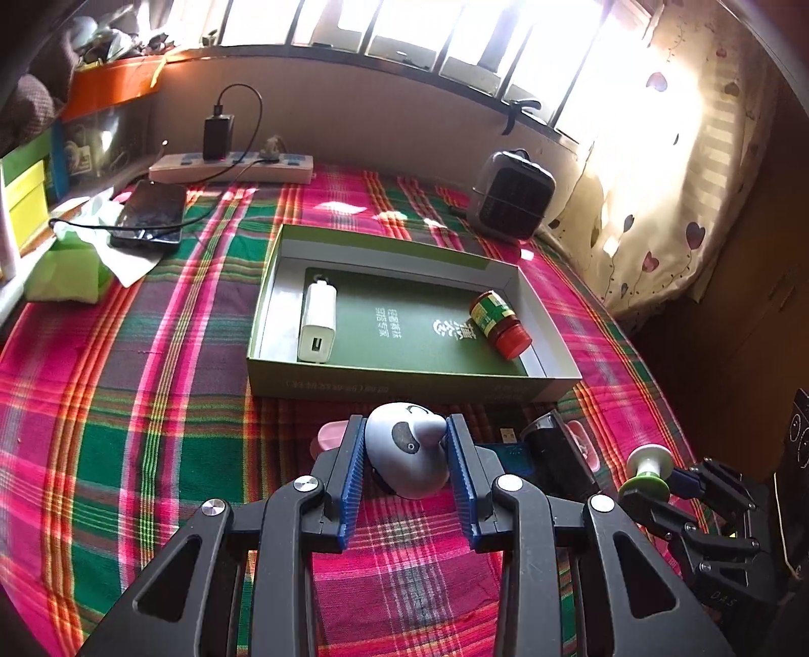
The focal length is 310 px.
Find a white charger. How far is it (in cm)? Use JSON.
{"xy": [319, 321], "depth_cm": 17.7}
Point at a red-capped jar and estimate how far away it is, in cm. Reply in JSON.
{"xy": [498, 319], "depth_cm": 24.8}
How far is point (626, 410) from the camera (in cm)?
27.2
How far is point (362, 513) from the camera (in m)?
0.145
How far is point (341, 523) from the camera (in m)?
0.070
